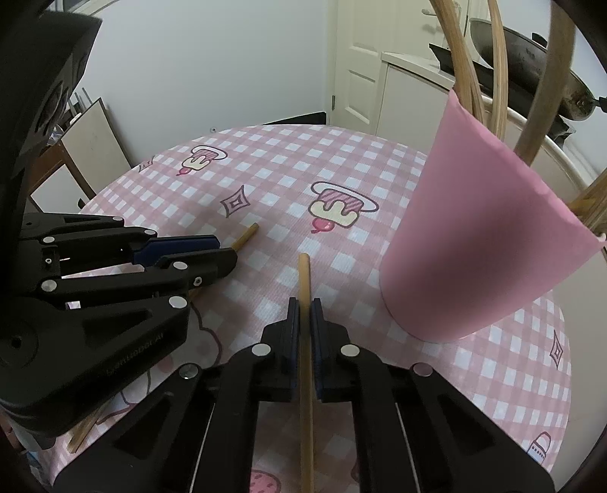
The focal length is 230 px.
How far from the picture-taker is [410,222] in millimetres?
94

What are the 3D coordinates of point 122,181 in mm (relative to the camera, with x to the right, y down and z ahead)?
(-211, -77, 208)

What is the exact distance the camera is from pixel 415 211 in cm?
8.9

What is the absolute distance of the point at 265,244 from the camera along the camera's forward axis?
6.03 inches

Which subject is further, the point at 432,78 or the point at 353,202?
the point at 432,78

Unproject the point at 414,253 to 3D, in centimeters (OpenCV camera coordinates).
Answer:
(4.7, 0.3, 9.1)

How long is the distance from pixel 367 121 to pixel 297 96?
20.44 inches

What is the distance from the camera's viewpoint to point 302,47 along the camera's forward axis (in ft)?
3.403

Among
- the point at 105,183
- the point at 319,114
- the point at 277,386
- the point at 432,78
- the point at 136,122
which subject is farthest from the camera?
the point at 319,114

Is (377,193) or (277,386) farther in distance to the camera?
(377,193)

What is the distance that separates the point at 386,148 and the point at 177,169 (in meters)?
0.216

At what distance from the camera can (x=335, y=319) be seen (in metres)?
0.124

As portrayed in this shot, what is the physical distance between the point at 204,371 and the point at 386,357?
0.091 meters

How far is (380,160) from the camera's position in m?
0.202

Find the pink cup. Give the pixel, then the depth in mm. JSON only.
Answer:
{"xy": [474, 247], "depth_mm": 57}

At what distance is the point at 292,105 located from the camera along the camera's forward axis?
1.365m

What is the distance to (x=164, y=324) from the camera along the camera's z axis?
63 mm

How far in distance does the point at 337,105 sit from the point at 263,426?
1626 millimetres
